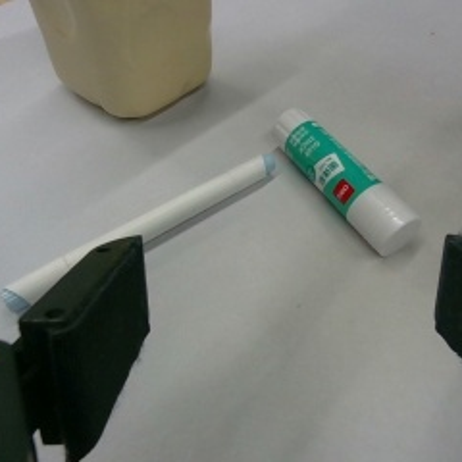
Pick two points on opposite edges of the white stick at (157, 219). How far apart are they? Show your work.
Real size: about 14.5 cm
Edge pixels: (5, 303), (272, 156)
Size in the image = sqrt((272 - 5)^2 + (303 - 156)^2) = 305 px
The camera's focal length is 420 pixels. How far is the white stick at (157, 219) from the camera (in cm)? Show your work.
Depth = focal length * real size / size in the image = 420 * 14.5 / 305 = 20.0 cm
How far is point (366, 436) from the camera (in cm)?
15.6
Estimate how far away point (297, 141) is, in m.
0.230
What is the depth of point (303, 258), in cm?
20.5
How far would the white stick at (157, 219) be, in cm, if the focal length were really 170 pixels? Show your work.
Depth = focal length * real size / size in the image = 170 * 14.5 / 305 = 8.1 cm
